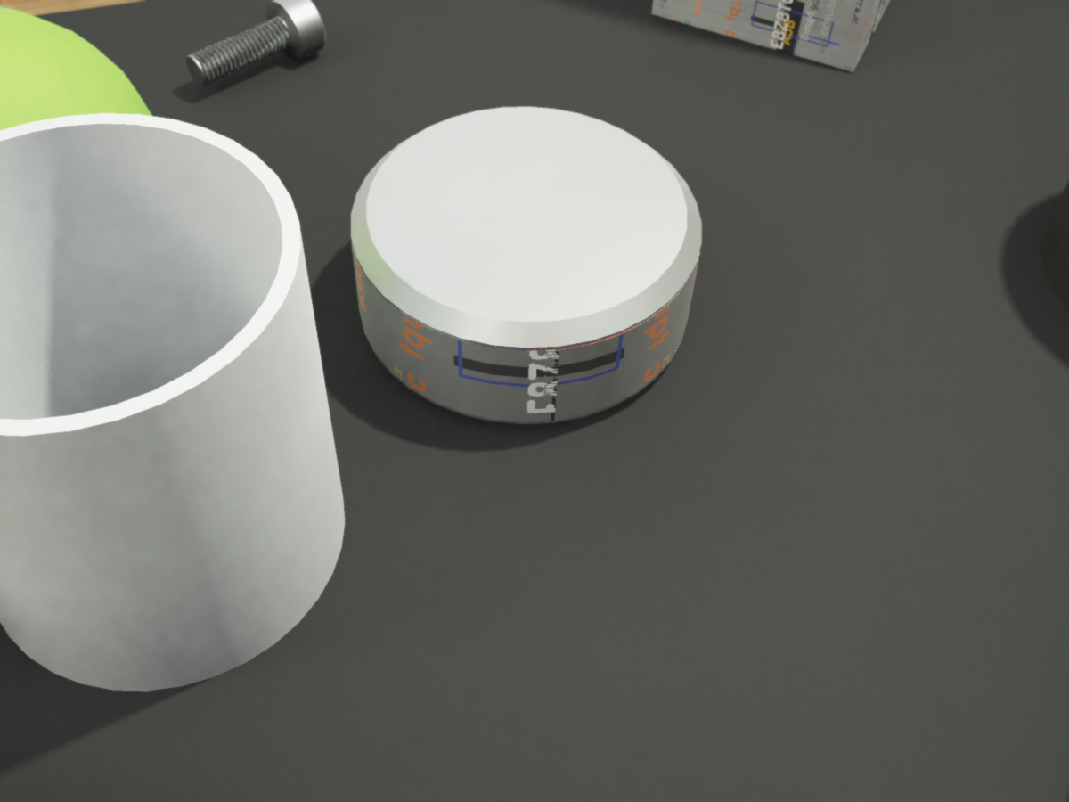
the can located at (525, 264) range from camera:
27.6 cm.
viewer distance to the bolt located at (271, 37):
37.0 cm.
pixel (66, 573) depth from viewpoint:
20.9 cm.
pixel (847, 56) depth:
38.3 cm.
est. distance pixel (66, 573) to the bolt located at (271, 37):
21.4 cm.
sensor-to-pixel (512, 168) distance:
29.7 cm.
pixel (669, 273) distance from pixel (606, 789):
11.5 cm.
